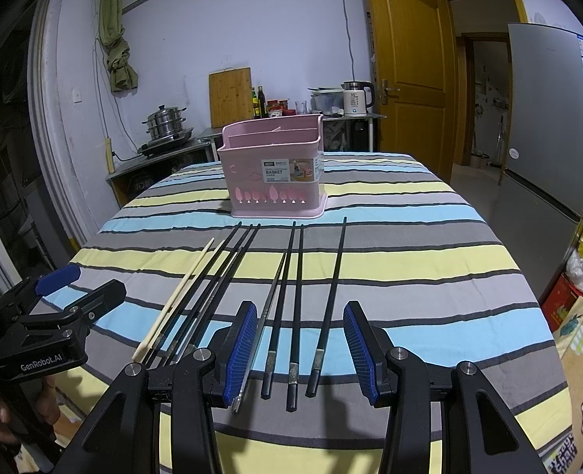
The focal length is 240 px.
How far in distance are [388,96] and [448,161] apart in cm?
87.9

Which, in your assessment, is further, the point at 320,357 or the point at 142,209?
the point at 142,209

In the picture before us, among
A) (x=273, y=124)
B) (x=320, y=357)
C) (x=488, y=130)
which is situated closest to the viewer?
(x=320, y=357)

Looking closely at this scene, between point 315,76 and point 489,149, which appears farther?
point 489,149

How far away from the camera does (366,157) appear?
621 millimetres

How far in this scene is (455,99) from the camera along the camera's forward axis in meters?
1.43

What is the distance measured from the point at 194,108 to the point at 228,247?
169.0 cm

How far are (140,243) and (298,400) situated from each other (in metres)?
0.35

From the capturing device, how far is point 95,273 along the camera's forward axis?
29.1 centimetres

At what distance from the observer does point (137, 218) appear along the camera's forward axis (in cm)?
42.7

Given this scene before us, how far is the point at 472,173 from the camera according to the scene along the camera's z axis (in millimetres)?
2423

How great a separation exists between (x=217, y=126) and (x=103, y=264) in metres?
1.56

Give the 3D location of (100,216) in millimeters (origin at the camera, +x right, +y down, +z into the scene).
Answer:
(-1164, -138, 1123)

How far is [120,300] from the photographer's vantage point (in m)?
0.14

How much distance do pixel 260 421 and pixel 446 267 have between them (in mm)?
233

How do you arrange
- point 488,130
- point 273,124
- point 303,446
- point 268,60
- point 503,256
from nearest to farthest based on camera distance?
1. point 303,446
2. point 503,256
3. point 273,124
4. point 268,60
5. point 488,130

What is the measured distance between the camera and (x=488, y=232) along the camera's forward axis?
250 mm

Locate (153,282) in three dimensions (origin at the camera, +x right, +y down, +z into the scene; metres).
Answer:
(-0.173, 0.055, 0.261)

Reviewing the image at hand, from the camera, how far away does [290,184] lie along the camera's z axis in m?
0.33

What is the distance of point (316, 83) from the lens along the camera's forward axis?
1.58 m

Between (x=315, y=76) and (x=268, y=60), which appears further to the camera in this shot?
(x=315, y=76)

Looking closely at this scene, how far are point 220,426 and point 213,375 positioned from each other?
0.10m

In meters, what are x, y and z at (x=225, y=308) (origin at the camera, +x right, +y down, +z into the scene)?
(-0.064, 0.069, 0.221)
